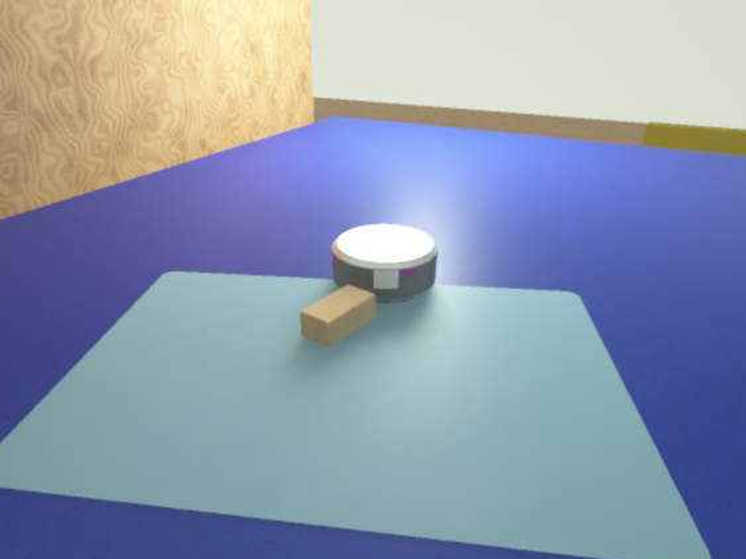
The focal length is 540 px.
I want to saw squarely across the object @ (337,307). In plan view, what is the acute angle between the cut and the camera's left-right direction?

36 degrees.

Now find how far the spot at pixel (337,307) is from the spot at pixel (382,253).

69 millimeters.

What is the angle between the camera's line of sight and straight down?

64 degrees.

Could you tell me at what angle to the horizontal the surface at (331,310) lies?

1 degree.

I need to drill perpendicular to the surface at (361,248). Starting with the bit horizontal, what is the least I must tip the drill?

90 degrees.

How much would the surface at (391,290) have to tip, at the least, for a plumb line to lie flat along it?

0 degrees.

